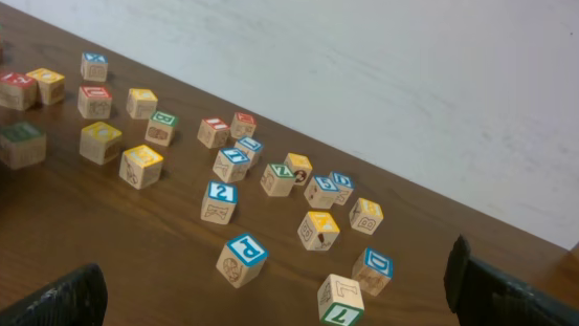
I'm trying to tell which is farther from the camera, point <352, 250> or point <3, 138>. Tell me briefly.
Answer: As for point <352, 250> and point <3, 138>, the farther away is point <352, 250>.
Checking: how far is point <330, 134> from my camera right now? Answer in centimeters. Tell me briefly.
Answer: In camera coordinates, point <330, 134> has a depth of 62.7cm.
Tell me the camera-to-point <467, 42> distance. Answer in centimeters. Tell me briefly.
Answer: Relative to the camera, point <467, 42> sits at a depth of 53.1cm.
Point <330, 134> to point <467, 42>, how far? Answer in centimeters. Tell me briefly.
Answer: The estimated distance from point <467, 42> to point <330, 134> is 25.6cm.
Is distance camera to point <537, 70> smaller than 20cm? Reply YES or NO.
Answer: NO.
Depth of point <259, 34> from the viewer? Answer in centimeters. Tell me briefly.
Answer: From where the picture was taken, point <259, 34> is about 56.4cm away.
